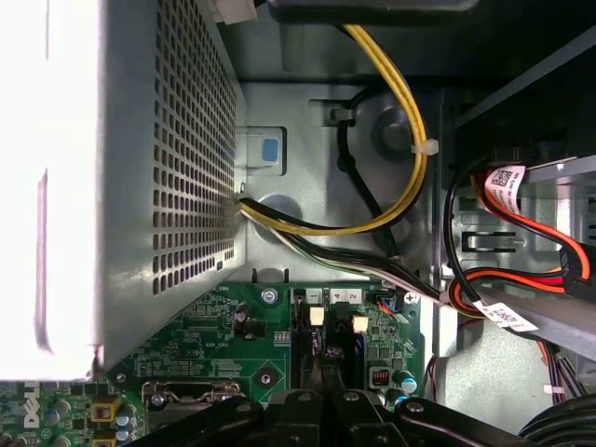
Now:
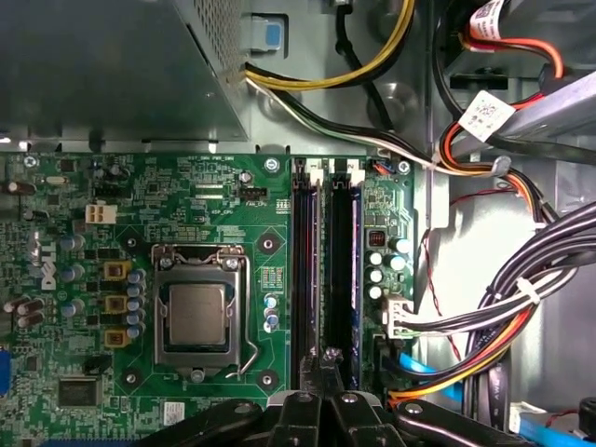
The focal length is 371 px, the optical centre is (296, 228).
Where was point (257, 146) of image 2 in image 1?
[254, 271]
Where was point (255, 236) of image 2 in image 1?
[252, 370]
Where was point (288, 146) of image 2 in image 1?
[286, 270]
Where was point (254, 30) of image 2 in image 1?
[250, 145]
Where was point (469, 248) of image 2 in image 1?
[478, 371]
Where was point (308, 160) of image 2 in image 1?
[308, 290]
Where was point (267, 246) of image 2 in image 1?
[265, 381]
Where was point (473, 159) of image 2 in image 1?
hidden
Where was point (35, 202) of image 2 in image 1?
hidden
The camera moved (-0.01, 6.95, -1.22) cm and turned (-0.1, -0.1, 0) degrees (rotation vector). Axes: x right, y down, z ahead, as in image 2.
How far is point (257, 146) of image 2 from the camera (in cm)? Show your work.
In image 1: (254, 271)
Lens distortion: small
Without the rotation = (254, 271) rotated by (0.1, 0.1, 0) degrees = (255, 270)
Parallax in y = 270 - 146 = 124 px
Pixels from centre = 270 - 228 = 42 px
Depth = (focal length * move down - pixels from centre * move ahead) / parallax = (371 * 6.95 - 42 * (-1.22)) / 124 = (2578.45 - (-51.24)) / 124 = 2629.69 / 124 = 21.2 cm
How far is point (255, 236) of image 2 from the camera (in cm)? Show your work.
In image 1: (252, 370)
Lens distortion: small
Without the rotation = (252, 370) rotated by (0.1, 0.1, 0) degrees = (253, 369)
Parallax in y = 369 - 236 = 133 px
Pixels from centre = 369 - 228 = 141 px
Depth = (focal length * move down - pixels from centre * move ahead) / parallax = (371 * 6.95 - 141 * (-1.22)) / 133 = (2578.45 - (-172.02)) / 133 = 2750.47 / 133 = 20.7 cm
